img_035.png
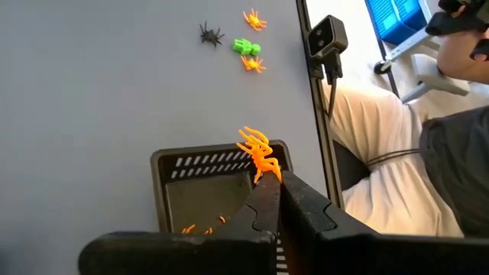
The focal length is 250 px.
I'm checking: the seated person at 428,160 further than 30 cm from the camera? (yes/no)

Yes.

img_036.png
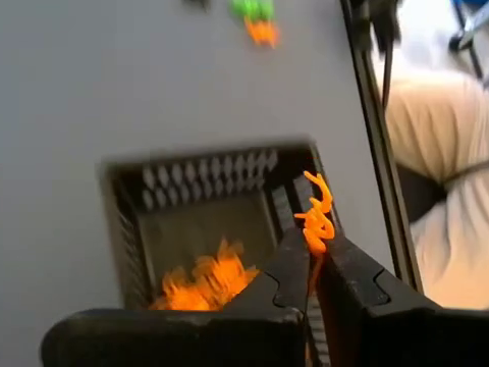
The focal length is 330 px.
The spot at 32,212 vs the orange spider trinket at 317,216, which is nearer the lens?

The orange spider trinket at 317,216.

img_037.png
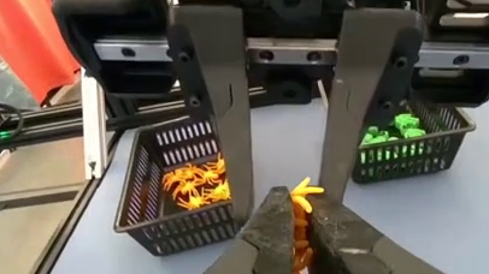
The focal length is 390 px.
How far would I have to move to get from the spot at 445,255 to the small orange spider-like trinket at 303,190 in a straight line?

23.1 cm.

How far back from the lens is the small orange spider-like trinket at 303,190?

10.1 cm.

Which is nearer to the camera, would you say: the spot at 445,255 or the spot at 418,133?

The spot at 445,255.

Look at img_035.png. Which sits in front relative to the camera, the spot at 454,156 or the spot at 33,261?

The spot at 33,261.

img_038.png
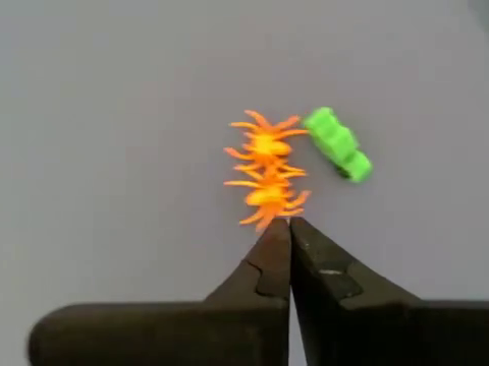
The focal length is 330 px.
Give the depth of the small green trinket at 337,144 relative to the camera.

13.4 cm.

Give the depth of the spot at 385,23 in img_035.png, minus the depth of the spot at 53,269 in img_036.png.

194.4 cm.

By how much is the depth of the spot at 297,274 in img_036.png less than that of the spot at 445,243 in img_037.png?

21.5 cm.

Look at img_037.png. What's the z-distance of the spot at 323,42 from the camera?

16.4 cm.

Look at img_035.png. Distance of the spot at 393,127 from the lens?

73.3 cm.

